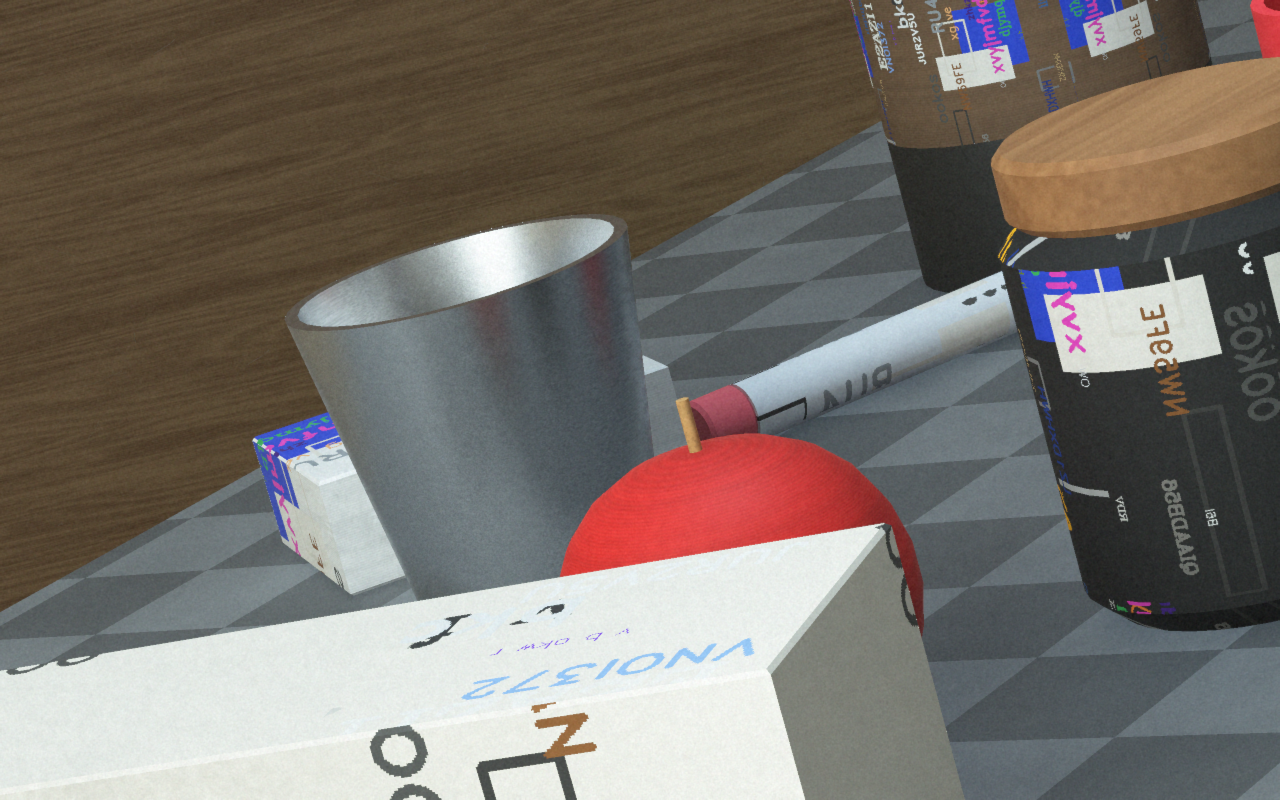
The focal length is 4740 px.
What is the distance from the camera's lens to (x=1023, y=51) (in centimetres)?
120.7

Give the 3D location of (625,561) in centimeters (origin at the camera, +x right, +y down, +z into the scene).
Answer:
(-0.3, 3.0, 86.9)

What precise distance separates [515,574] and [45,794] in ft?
0.889

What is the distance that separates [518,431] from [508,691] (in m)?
0.273

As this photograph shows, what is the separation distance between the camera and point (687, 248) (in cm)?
139.1

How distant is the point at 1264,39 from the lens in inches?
41.32

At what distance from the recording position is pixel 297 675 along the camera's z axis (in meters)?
0.791

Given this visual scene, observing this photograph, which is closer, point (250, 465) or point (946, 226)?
point (946, 226)

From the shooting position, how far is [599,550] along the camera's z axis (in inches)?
34.46

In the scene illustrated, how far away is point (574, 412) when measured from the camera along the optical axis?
40.27 inches

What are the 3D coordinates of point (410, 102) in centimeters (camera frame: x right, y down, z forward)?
(-18.6, -24.1, 383.7)

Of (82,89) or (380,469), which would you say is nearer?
(380,469)

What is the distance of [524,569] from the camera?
40.55 inches

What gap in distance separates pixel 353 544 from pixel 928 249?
21.3cm

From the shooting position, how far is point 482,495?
102.3cm

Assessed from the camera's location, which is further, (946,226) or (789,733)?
(946,226)

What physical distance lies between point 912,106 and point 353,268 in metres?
2.667
